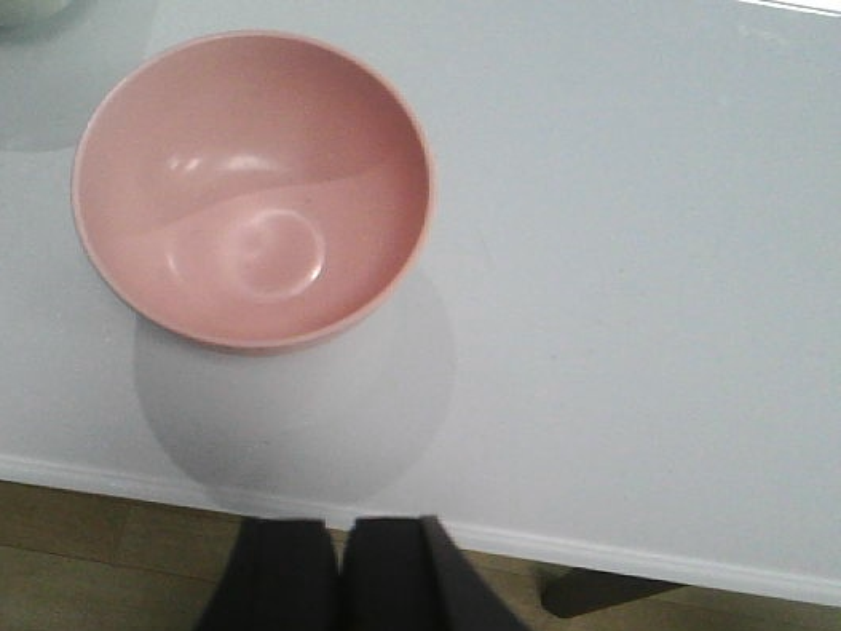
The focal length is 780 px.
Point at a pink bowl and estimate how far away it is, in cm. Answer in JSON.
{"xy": [251, 176], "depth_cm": 35.5}
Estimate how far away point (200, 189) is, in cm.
34.9
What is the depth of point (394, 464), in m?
0.323
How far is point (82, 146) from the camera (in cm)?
29.9
